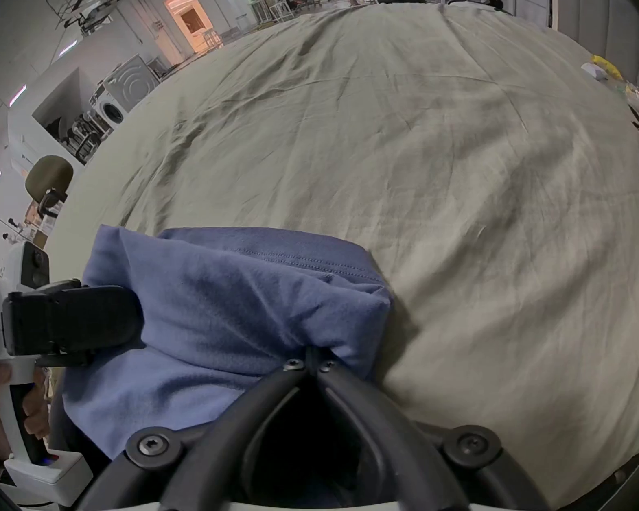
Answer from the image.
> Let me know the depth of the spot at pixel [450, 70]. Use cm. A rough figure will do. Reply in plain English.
The distance from the camera to the spot at pixel [450, 70] is 17 cm.
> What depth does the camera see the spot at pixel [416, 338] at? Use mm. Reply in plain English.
Seen from the camera, the spot at pixel [416, 338] lies at a depth of 99 mm.
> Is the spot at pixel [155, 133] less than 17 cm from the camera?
no
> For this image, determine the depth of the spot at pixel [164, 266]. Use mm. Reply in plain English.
Measured from the camera, the spot at pixel [164, 266] is 113 mm away.
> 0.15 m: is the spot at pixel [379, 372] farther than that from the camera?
no
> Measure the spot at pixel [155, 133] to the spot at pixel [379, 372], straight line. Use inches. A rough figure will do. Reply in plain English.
The actual distance between the spot at pixel [155, 133] and the spot at pixel [379, 372] is close to 19 in.
